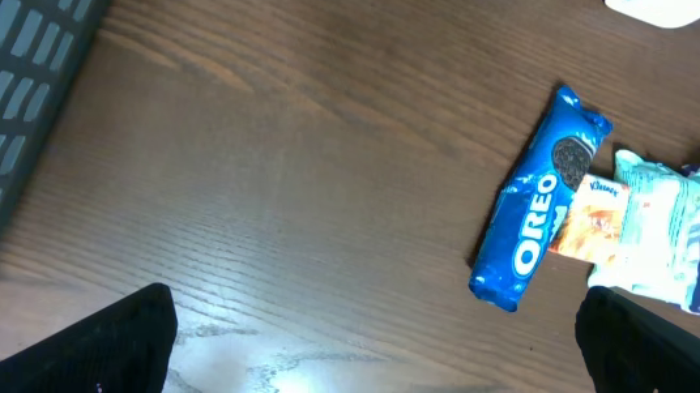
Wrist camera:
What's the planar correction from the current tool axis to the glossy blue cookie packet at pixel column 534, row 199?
You'd move 133 millimeters right and 111 millimeters down.
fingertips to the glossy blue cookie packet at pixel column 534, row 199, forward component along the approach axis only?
Approximately 229 millimeters.
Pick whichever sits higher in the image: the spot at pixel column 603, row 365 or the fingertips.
The fingertips are higher in the image.
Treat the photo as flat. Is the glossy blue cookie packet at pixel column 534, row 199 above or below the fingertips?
The glossy blue cookie packet at pixel column 534, row 199 appears above the fingertips in the photo.
